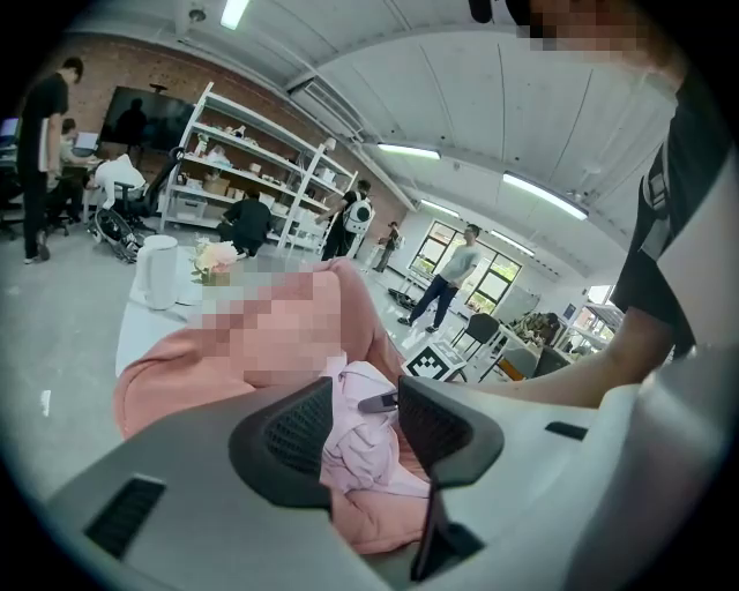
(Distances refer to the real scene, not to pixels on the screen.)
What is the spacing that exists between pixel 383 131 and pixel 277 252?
10.890 ft

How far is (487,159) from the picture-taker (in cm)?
215.6

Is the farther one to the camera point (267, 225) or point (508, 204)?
point (508, 204)

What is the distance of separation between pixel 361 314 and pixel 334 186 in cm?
398.1

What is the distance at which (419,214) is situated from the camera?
605.7cm

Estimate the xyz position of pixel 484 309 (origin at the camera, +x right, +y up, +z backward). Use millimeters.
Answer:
(4011, -642, -5434)

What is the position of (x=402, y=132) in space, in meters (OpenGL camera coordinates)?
(0.654, 3.125, -2.691)

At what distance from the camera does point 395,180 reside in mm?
5132

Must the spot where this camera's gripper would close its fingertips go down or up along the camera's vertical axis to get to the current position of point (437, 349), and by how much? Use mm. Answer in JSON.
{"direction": "down", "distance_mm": 39}

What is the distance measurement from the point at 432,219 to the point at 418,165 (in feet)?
7.837

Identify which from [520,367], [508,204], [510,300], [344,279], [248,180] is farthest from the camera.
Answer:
[510,300]

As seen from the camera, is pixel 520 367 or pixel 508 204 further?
pixel 508 204

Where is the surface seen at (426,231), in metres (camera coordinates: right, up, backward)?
(2.076, 2.170, -5.954)

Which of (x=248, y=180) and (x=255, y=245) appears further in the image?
(x=248, y=180)

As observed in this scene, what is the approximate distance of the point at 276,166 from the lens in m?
2.881

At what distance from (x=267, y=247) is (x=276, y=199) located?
114.4 cm

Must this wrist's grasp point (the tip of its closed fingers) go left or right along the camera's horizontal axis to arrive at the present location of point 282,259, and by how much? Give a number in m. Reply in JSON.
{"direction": "left", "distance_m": 1.505}

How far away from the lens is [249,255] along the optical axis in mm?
2265

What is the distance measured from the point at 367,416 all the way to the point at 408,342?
2.426 metres

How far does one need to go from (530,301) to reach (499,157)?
472.4 centimetres

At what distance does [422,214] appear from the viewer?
19.729 feet

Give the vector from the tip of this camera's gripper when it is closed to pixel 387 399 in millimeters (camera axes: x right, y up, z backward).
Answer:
(24, -134, -163)

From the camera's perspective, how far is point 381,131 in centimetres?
292.5

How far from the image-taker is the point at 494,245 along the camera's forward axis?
5164 millimetres

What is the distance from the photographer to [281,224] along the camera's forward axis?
3.410 metres

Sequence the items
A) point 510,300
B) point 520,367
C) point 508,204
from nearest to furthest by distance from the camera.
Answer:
point 520,367
point 508,204
point 510,300

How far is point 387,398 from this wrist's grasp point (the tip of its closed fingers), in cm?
21.1
